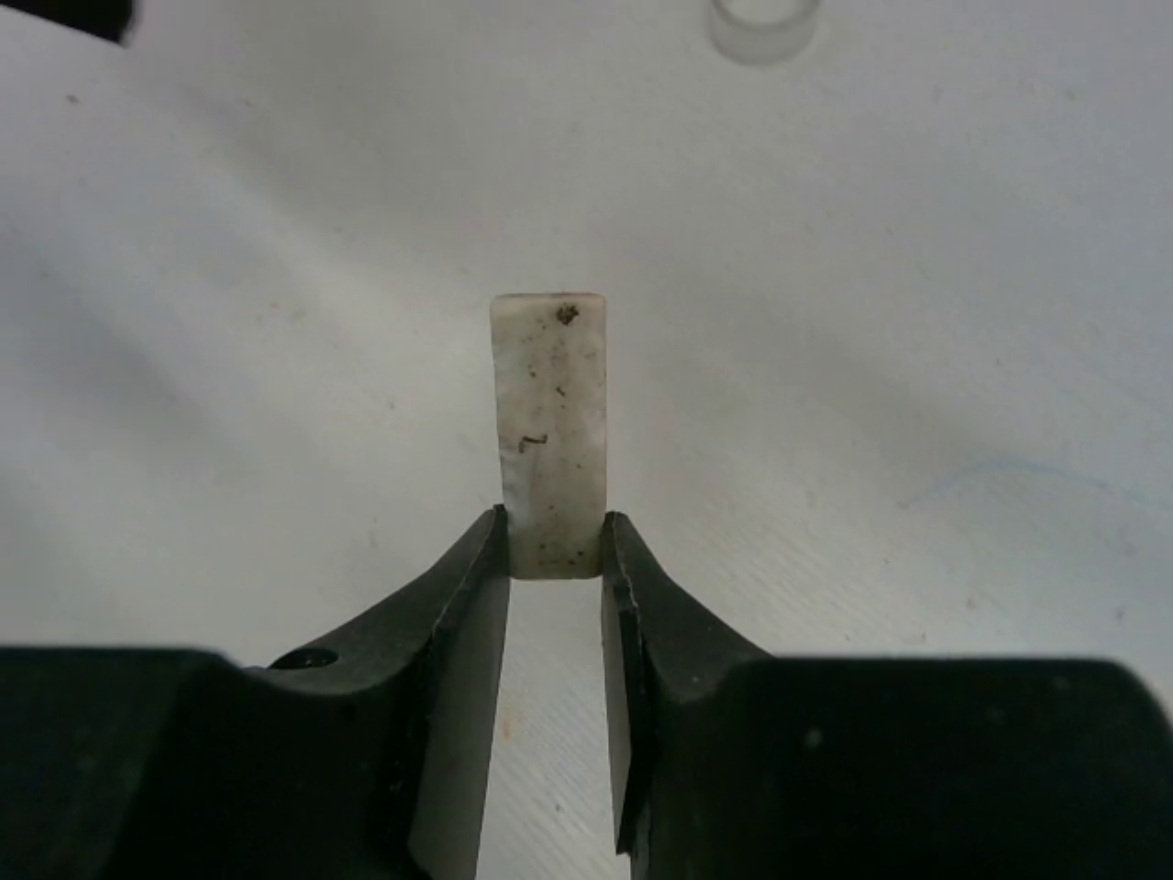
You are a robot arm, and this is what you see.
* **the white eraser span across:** 2.0 cm
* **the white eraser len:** 5.5 cm
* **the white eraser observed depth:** 13.3 cm
